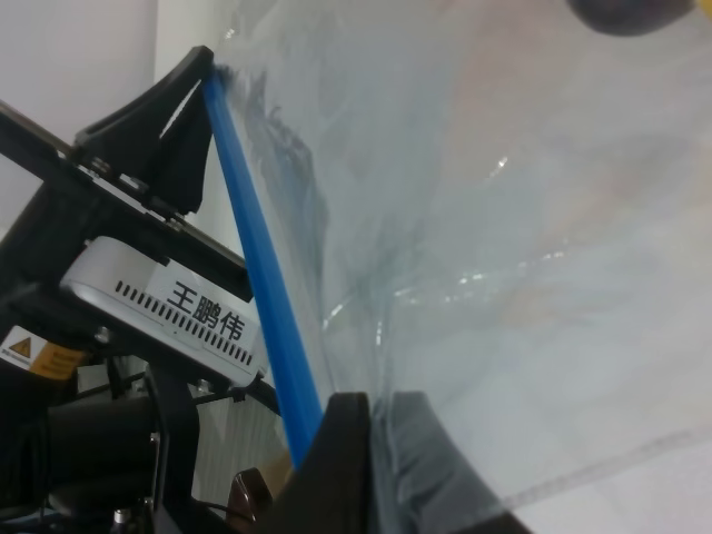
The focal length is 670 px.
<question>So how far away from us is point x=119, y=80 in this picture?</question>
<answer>~87.5 cm.</answer>
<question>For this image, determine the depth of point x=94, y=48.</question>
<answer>~84.2 cm.</answer>
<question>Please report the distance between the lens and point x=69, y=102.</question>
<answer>~87.3 cm.</answer>
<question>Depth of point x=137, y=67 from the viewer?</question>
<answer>~87.1 cm.</answer>
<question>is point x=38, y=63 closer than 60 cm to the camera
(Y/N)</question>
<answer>N.</answer>
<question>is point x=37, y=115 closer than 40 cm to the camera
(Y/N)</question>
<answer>N.</answer>
